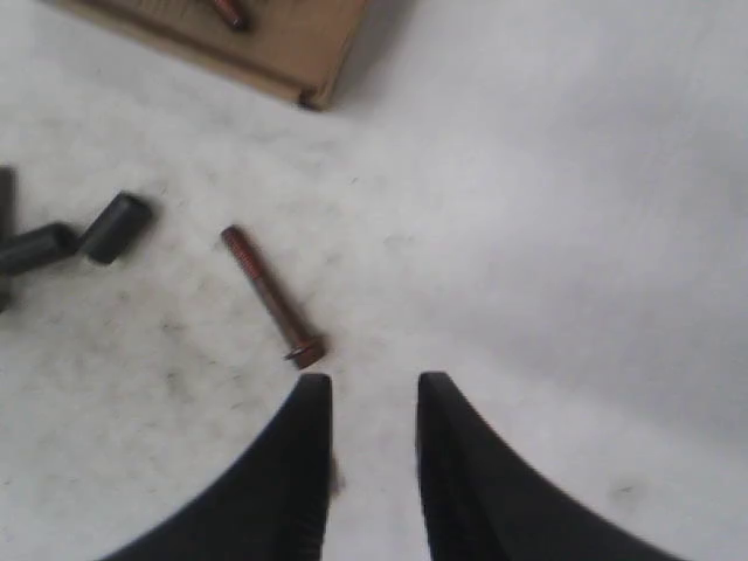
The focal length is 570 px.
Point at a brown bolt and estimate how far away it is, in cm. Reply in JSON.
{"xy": [307, 347], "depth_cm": 25.8}
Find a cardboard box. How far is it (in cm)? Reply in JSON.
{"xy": [292, 53], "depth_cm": 25.6}
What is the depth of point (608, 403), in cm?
26.0
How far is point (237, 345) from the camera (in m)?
0.274
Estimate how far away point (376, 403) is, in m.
0.271
